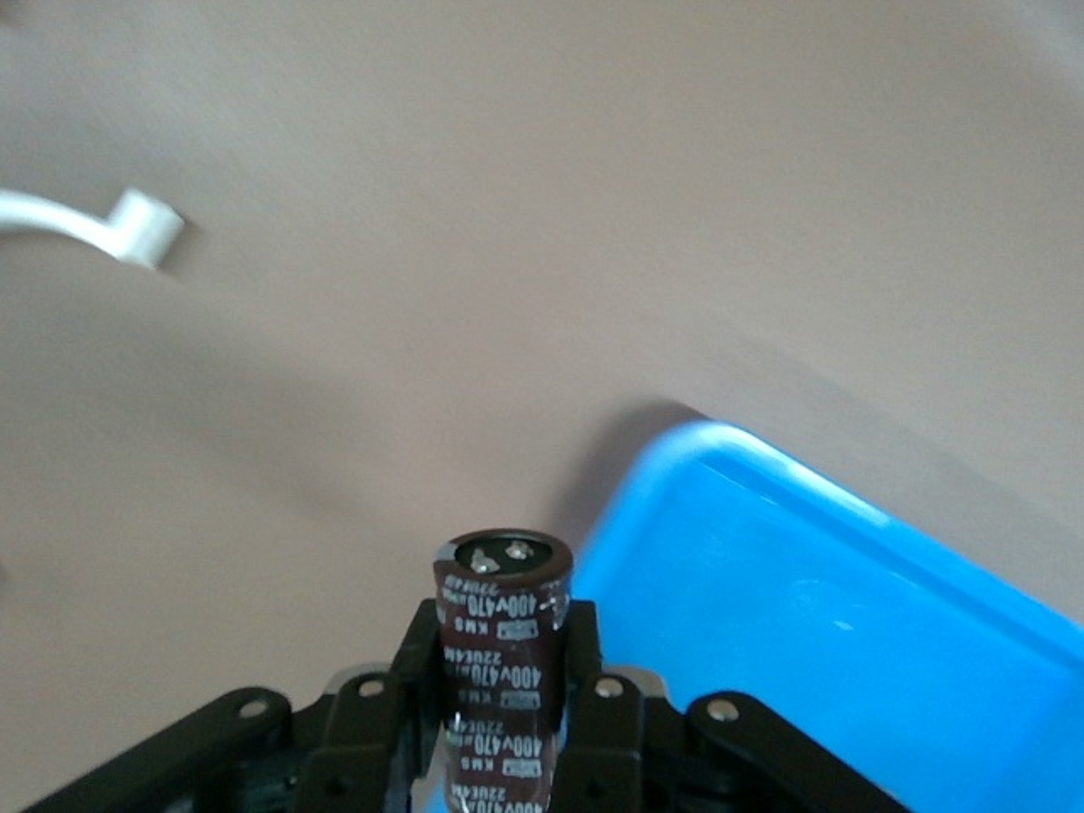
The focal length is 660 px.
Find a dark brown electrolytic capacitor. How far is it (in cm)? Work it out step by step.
Location: (502, 654)
Edge pixels: (444, 670), (561, 670)
Size in pixels = 561 − 444 = 117 px
Physical size ≈ 2.4 cm
Distance = focal length × physical size ÷ size in pixels = 660 × 2.4 ÷ 117 = 13.5 cm
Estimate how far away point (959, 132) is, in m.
0.306
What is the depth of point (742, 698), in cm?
11.1
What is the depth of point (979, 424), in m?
0.335
